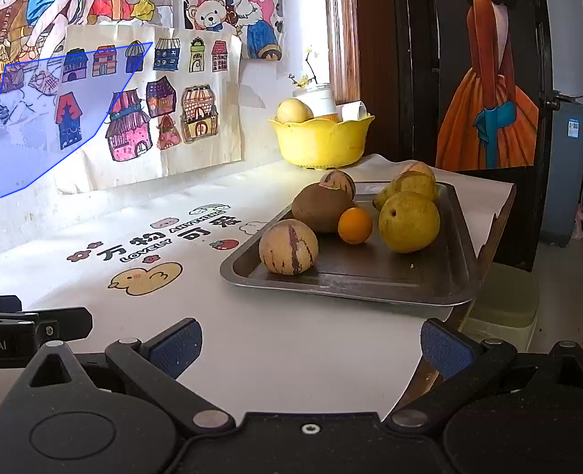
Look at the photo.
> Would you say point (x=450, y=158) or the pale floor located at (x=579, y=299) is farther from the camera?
It's the pale floor located at (x=579, y=299).
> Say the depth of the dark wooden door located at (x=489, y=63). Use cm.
Estimated at 87.4cm.
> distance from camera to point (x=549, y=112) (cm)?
104.4cm from the camera.
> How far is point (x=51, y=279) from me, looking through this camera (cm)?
I'd say 28.9cm.
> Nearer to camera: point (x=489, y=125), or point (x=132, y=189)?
Going with point (x=132, y=189).
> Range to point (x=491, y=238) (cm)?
The depth is 32.7cm.
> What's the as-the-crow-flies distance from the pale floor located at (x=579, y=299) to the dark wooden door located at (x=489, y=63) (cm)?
I get 110.2cm.
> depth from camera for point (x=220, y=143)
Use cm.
Approximately 61.6cm.
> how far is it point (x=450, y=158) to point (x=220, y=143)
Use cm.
Estimated: 71.3cm.
